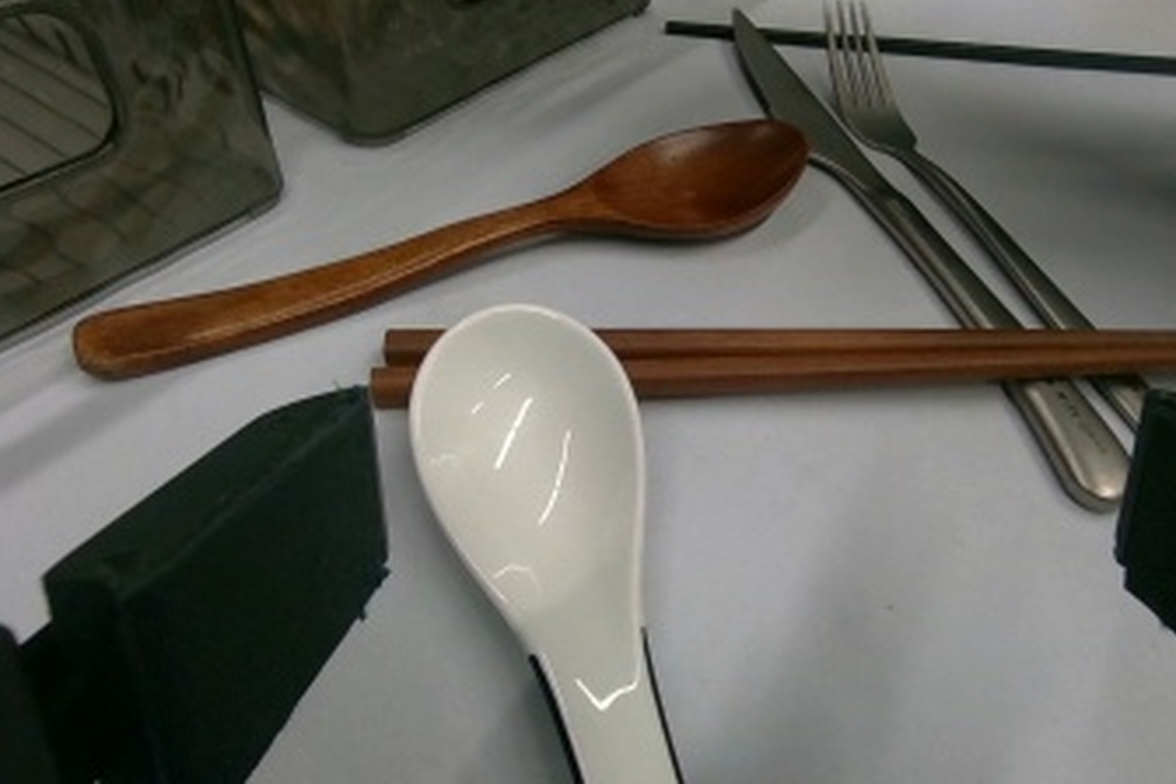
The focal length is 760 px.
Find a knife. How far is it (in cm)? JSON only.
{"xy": [1086, 456], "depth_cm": 17.3}
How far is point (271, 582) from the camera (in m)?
0.065
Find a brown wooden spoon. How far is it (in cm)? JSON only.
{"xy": [694, 183], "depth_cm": 20.9}
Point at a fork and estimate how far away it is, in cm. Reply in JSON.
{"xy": [855, 61], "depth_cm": 27.7}
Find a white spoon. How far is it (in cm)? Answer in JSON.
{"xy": [526, 421], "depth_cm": 14.7}
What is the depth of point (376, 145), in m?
0.221
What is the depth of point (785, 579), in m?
0.148
